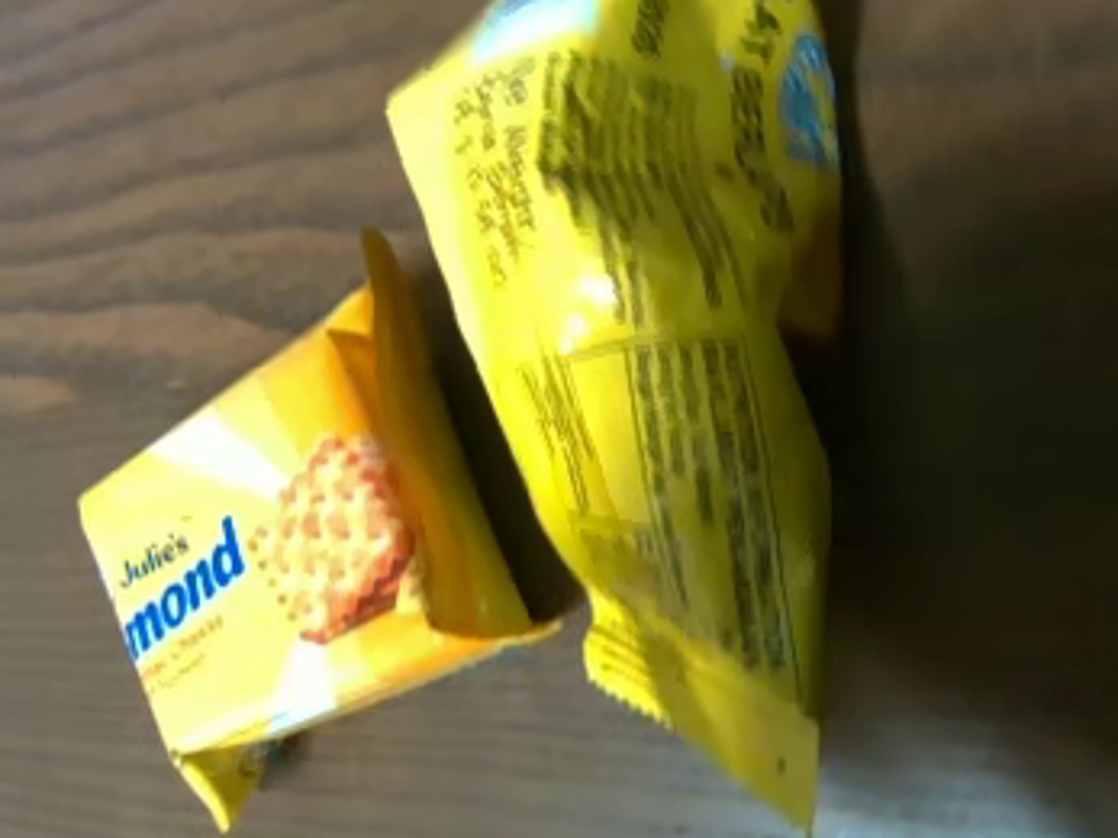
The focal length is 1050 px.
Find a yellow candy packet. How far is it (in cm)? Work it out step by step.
Position in the image: (298, 555)
Edges: (216, 400), (396, 690)
Apparent size = sqrt((396 - 216)^2 + (690 - 400)^2) = 341 px
Physical size ≈ 5.0 cm
Depth = focal length * physical size / apparent size = 1050 * 5.0 / 341 = 15.4 cm
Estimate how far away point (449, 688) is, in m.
0.164
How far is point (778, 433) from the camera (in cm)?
10.8
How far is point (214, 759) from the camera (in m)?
0.161
